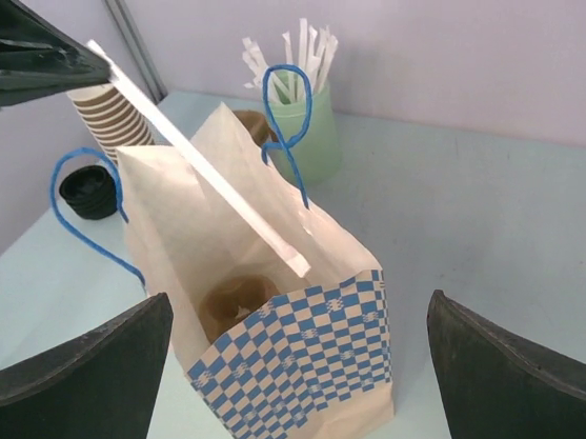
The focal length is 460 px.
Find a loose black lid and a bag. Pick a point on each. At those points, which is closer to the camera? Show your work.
Loose black lid: pixel (86, 188), depth: about 81.4 cm
Bag: pixel (294, 316), depth: about 31.7 cm
Depths: 31.7 < 81.4
Closer: bag
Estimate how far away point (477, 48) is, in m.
0.675
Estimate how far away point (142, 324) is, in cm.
12.2
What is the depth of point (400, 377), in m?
0.535
